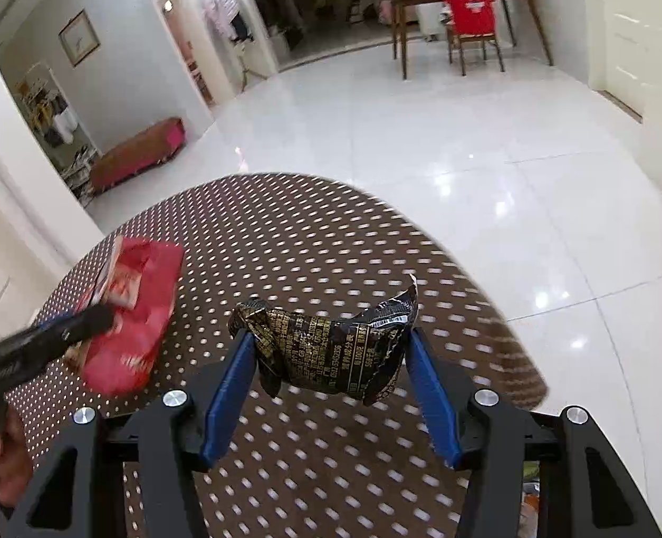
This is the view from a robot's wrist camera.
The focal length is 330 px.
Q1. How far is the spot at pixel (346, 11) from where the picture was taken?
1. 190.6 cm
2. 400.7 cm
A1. 2. 400.7 cm

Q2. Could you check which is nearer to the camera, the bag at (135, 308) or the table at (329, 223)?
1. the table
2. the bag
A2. 2. the bag

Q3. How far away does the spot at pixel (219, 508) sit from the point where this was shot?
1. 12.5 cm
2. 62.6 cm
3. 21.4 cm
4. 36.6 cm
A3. 1. 12.5 cm

